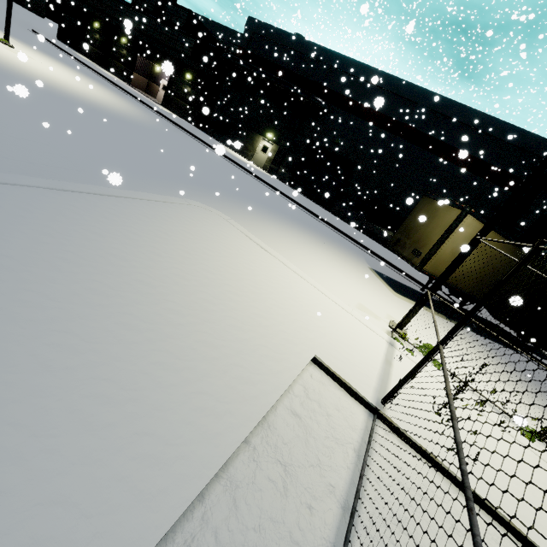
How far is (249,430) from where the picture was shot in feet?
8.88

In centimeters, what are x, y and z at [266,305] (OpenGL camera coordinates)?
(-13, -57, -490)

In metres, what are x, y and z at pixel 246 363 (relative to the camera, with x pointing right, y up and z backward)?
(-0.34, -1.14, -3.45)

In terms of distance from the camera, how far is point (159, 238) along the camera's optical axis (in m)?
5.07

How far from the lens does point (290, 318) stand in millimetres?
4938

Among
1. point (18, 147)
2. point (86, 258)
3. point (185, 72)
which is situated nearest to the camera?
point (86, 258)

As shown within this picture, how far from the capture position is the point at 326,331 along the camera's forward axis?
206 inches

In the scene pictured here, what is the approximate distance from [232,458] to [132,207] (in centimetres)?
499

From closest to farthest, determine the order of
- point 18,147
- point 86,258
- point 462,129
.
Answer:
1. point 86,258
2. point 18,147
3. point 462,129

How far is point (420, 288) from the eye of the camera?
15.8 meters

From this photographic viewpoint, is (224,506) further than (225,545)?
Yes

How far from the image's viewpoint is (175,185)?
30.2 ft

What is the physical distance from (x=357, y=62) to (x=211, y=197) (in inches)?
805

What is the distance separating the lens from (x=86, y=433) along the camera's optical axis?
6.68 ft

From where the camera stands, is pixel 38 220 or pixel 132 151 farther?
pixel 132 151

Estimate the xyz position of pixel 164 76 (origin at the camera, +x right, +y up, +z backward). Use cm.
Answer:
(-1336, 2415, -3353)

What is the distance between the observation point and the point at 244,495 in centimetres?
234

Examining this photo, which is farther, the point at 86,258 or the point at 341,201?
the point at 341,201

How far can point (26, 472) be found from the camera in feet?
5.63

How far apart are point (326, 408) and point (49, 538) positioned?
2958mm

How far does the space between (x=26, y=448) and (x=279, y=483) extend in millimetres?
2025

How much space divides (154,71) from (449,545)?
4531 cm

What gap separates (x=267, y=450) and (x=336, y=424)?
119cm
